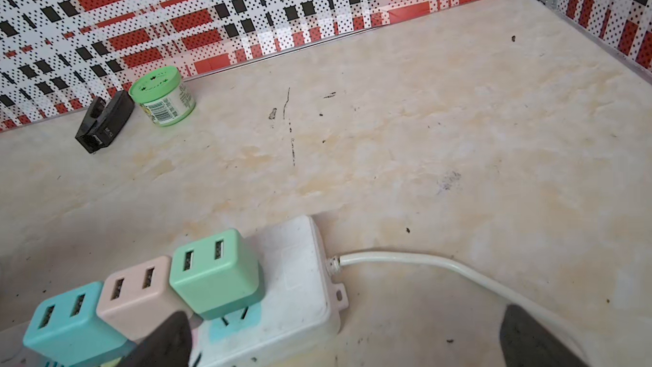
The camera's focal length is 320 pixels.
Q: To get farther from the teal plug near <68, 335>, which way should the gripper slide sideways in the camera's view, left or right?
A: Right.
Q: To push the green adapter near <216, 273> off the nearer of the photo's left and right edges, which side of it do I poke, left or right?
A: Right.
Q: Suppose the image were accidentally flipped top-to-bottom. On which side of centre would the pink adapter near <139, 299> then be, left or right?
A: Left.
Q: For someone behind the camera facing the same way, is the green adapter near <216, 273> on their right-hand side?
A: No.
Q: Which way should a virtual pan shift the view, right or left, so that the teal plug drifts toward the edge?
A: Right.
